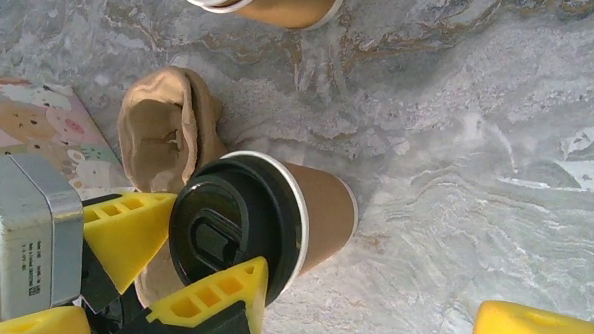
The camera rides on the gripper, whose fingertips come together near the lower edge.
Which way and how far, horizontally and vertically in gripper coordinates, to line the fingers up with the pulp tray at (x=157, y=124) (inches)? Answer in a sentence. To center the pulp tray at (x=157, y=124) on the tool axis, the gripper moves 4.6 in left and 1.7 in down.
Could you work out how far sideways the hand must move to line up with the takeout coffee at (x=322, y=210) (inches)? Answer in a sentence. The left/right displacement of the takeout coffee at (x=322, y=210) relative to the tool tip is 1.0 in right.
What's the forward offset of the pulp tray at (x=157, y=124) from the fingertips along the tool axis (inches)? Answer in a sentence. Along where the gripper points, the separation between its tips and the pulp tray at (x=157, y=124) is 11.5 in.
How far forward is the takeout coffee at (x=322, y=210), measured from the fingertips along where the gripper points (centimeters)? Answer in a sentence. The remaining forward travel before the fingers are even with the takeout coffee at (x=322, y=210) is 12.9 cm.
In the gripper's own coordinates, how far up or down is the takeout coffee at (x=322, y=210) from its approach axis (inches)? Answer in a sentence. The TCP, moving up or down in gripper coordinates to center on the takeout coffee at (x=322, y=210), needs to go 1.7 in down.
